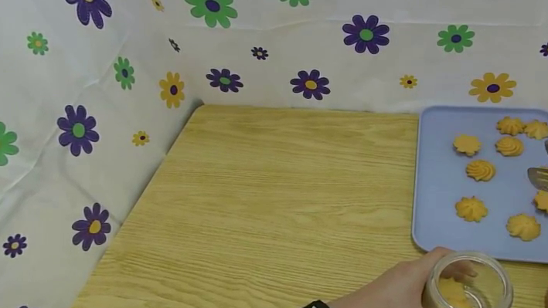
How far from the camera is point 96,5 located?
0.591m

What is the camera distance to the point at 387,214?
1.753 ft

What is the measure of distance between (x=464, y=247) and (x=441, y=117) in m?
0.261

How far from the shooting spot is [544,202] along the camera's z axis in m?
0.469

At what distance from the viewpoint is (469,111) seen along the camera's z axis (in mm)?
622

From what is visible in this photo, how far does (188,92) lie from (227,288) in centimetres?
43.3

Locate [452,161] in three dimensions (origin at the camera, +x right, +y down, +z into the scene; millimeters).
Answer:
(271, 11, 564)

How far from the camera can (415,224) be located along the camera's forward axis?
20.01 inches

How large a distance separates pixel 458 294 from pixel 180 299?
34.6cm

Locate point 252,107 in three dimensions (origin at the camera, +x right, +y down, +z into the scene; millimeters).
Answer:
(-36, -95, 769)

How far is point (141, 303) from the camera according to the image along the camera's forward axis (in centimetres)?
53.6

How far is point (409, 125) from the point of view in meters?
0.636

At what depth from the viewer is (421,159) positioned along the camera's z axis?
1.896 feet

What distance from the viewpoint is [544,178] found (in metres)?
0.357

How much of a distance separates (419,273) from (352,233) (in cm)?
14.7

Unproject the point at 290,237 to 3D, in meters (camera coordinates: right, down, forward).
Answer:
(0.023, 0.130, 0.549)
